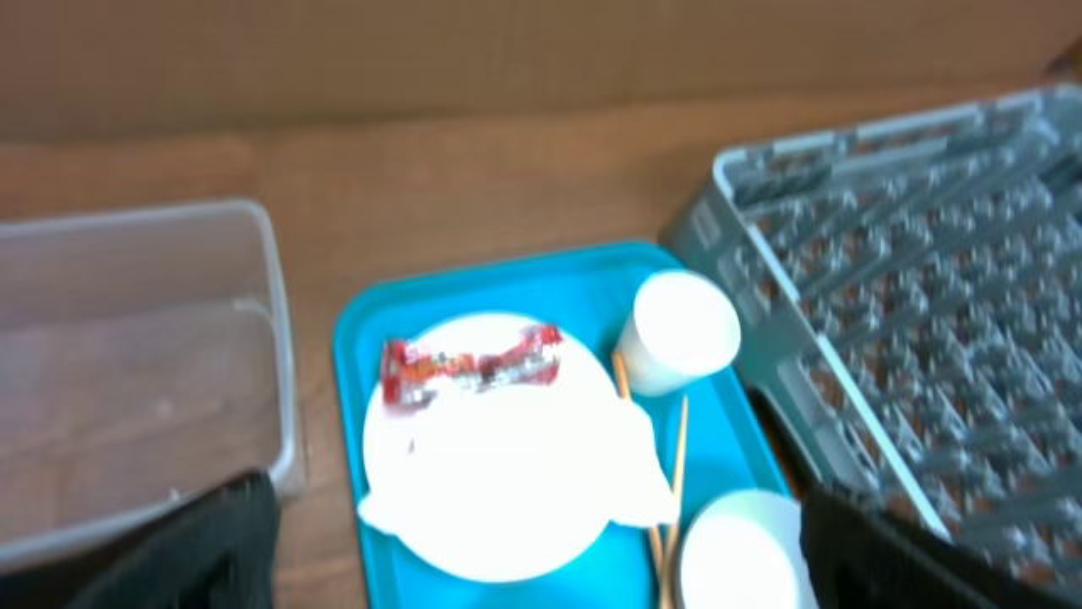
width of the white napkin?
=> I'd say 95 millimetres.
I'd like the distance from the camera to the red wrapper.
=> I'd say 369 millimetres.
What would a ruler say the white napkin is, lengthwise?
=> 177 millimetres or so.
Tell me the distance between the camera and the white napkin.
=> Around 379 millimetres.
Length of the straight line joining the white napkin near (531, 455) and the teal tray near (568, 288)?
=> Just about 156 millimetres.
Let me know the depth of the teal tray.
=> Looks like 476 millimetres.
